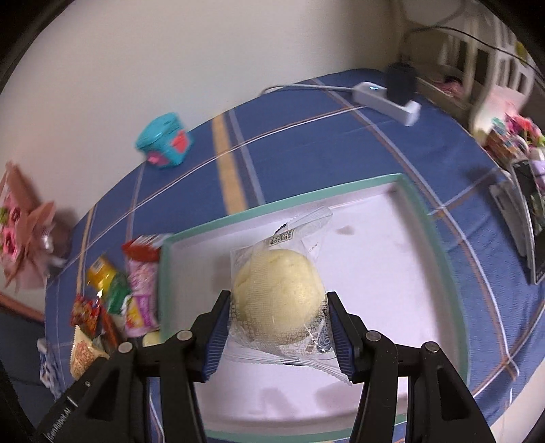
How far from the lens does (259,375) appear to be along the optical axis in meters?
0.173

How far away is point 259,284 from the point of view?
110 mm

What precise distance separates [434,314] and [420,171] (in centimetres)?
17.7

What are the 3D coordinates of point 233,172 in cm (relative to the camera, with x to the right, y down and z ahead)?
(-6.2, -9.8, 28.8)

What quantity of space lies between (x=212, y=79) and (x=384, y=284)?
0.457 meters

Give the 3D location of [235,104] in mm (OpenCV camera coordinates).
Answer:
(-89, -296, 384)

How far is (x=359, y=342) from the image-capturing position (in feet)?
0.230

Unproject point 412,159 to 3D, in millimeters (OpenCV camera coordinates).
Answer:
(184, -108, 225)

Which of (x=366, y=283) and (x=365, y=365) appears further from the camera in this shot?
(x=366, y=283)

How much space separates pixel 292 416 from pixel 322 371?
5.8 cm

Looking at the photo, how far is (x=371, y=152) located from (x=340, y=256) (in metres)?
0.155

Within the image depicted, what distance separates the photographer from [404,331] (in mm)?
155

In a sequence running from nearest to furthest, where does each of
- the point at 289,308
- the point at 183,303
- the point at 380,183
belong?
the point at 289,308 < the point at 380,183 < the point at 183,303

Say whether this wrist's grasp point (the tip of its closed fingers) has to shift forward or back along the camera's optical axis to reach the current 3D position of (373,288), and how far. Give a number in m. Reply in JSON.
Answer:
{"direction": "forward", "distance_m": 0.050}

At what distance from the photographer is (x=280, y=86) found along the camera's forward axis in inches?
13.95

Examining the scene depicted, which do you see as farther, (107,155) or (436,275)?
(107,155)

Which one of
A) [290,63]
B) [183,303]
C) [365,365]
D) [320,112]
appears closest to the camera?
[365,365]

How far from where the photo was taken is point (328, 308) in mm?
106

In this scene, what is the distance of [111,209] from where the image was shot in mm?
370

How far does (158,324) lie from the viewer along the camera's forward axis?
20.5 centimetres

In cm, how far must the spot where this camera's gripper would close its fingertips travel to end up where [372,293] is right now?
10.3

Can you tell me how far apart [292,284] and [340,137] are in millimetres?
250

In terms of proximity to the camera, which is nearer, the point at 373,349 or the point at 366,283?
the point at 373,349

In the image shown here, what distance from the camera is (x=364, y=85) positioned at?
273mm

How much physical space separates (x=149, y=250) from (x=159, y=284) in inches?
1.85

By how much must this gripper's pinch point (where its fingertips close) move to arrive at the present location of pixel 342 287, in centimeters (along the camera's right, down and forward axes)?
(6.2, 0.8, 5.9)

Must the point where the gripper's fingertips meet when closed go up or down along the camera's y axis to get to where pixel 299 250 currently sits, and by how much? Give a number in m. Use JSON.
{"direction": "up", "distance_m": 0.030}
